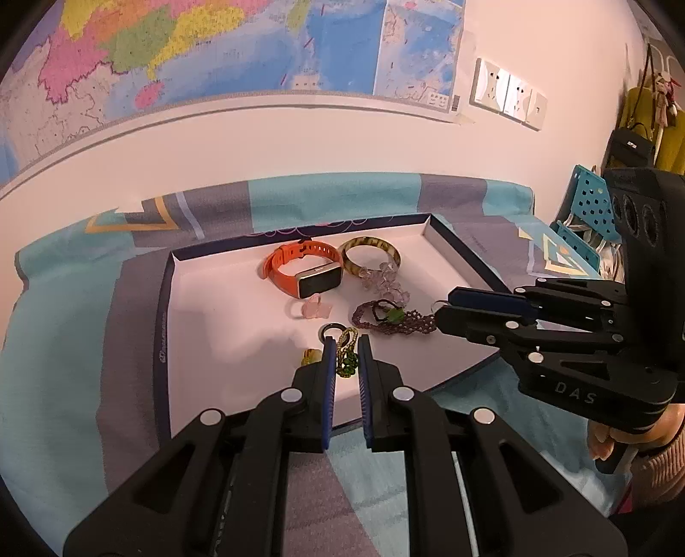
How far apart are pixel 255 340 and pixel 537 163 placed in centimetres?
69.4

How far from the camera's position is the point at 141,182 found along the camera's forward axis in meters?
0.238

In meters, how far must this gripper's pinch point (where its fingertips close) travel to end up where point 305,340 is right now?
0.073

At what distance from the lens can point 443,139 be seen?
0.362 m

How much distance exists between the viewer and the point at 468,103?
326mm

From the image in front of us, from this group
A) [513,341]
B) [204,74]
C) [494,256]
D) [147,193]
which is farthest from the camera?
[494,256]

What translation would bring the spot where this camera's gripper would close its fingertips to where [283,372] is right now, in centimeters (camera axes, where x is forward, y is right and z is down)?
(4.3, -4.3, 3.3)

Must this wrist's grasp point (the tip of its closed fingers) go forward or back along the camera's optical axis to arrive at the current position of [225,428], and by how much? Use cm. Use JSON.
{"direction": "back", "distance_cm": 6.6}

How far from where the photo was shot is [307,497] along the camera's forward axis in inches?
4.44

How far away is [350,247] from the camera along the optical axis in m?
0.287

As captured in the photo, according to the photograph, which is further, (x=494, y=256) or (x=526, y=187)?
(x=526, y=187)

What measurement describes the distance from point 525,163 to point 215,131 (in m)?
0.614

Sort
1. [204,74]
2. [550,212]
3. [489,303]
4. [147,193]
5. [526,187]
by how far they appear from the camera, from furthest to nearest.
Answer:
[550,212] > [526,187] > [147,193] > [204,74] > [489,303]

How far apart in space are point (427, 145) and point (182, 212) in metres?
0.362

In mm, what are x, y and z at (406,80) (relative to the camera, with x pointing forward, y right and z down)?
(278, 84, -266)

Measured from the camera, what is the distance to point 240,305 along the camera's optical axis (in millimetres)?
211

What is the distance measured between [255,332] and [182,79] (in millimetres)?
282

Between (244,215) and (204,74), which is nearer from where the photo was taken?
(204,74)

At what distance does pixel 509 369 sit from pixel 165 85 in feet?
1.478

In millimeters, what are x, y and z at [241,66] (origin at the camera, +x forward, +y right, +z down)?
(204, -114, -232)

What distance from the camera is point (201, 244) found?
222mm

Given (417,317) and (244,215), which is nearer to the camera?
(417,317)

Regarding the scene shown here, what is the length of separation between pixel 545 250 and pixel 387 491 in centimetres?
42.9

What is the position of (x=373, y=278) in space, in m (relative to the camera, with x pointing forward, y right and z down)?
(0.231, 0.026, 0.002)

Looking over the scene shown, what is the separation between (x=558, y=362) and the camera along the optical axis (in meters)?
0.078

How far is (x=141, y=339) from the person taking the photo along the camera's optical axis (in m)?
0.166

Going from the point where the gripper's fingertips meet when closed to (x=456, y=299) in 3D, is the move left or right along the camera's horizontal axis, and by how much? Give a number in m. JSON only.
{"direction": "right", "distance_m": 0.073}
